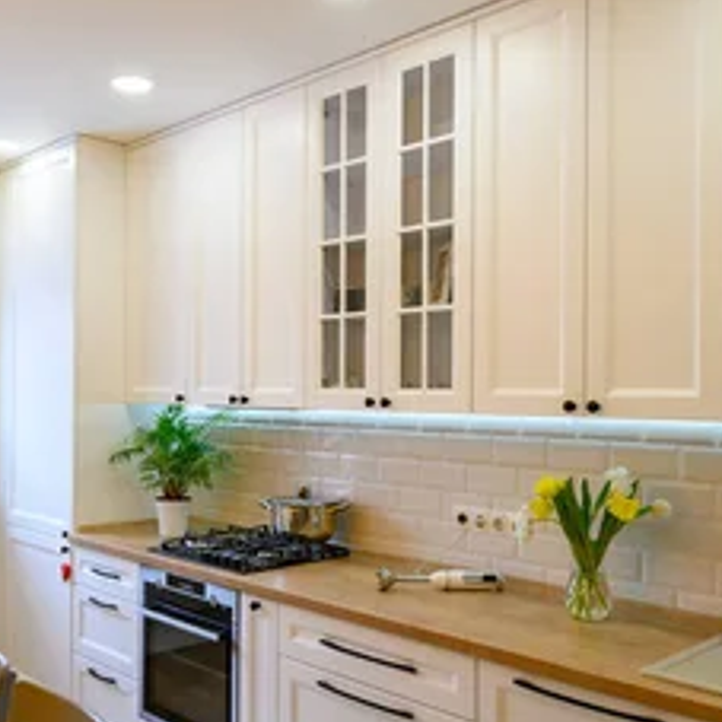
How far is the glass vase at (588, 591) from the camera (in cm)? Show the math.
Opposite edges: (590, 569), (590, 622)
Real size ≈ 13.2 cm
Apparent size = 622 - 569 = 53 px
Focal length ≈ 880 px
Distance from the camera = focal length · real size / apparent size = 880 · 13.2 / 53 = 219.2 cm
